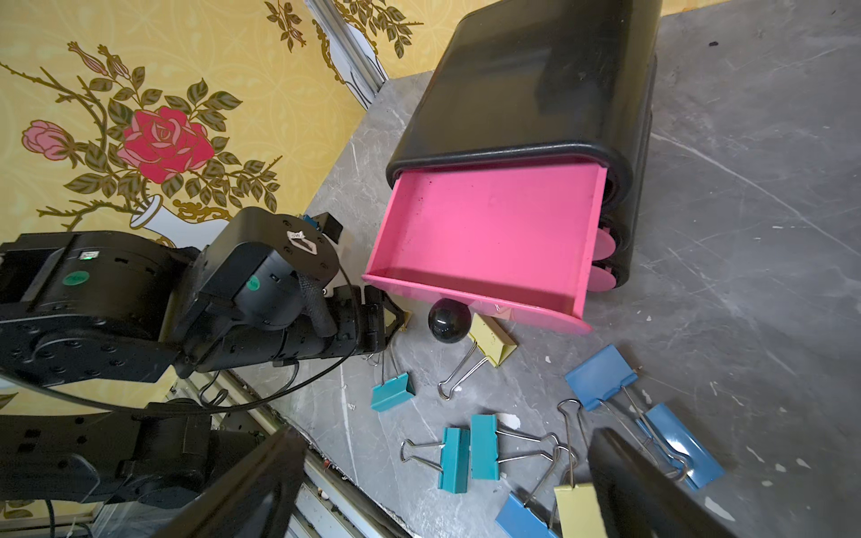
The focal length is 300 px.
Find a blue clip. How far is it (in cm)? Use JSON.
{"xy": [596, 379], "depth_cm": 26.5}
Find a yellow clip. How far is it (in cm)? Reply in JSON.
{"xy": [494, 342], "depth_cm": 31.6}
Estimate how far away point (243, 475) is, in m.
0.073
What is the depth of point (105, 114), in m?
0.471
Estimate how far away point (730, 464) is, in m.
0.218
